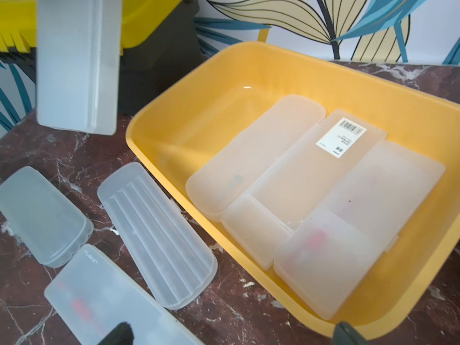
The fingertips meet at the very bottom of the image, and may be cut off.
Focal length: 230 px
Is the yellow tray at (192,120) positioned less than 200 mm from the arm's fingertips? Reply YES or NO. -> NO.
